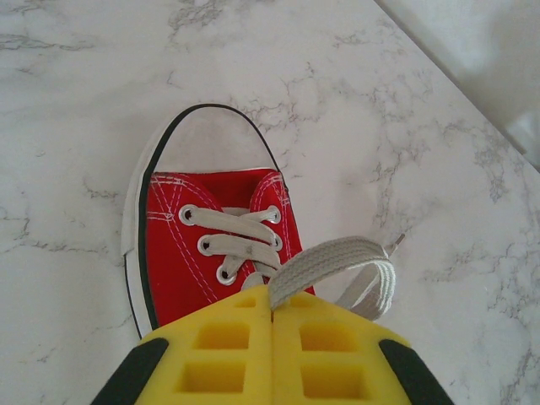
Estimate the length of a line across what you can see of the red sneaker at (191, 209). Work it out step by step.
Real size ≈ 8.8 cm
Edge pixels: (121, 242), (278, 170)
Size in the image = √((278 − 121)² + (242 − 170)²) = 173 px
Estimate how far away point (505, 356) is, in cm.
27.0
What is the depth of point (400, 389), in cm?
5.2
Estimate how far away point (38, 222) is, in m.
0.154
